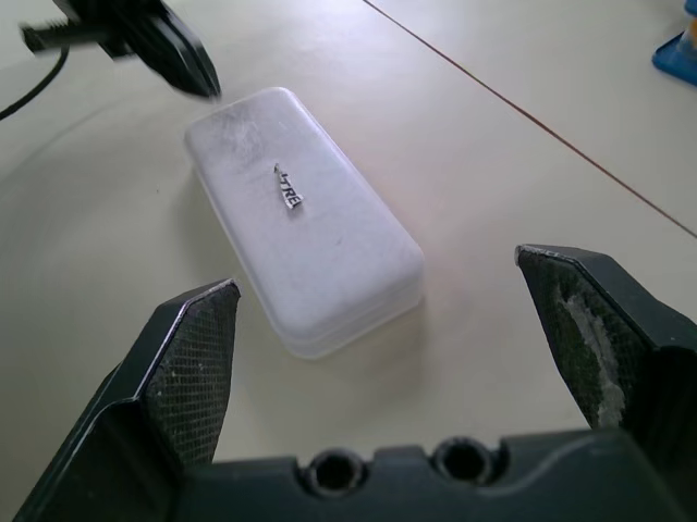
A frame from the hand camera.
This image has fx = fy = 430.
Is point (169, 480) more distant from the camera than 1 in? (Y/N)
Y
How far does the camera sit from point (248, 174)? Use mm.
249 mm
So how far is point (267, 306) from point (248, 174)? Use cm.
8.5 cm
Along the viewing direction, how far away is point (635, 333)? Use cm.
6.1 cm
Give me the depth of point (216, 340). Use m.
0.088 m
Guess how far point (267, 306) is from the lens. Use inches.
8.1 in
